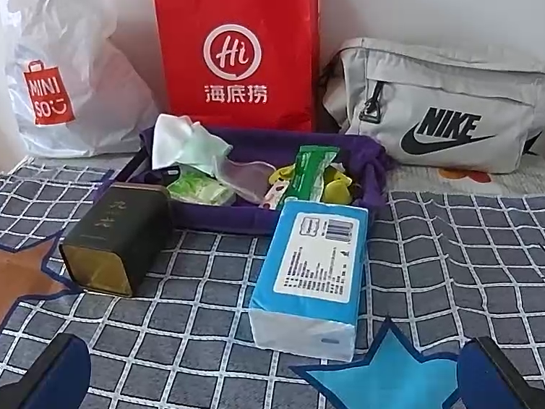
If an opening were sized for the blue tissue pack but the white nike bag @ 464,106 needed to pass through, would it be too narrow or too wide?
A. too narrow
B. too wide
A
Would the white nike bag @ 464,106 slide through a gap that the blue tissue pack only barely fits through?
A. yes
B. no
B
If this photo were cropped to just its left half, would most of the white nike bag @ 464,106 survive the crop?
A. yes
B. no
B
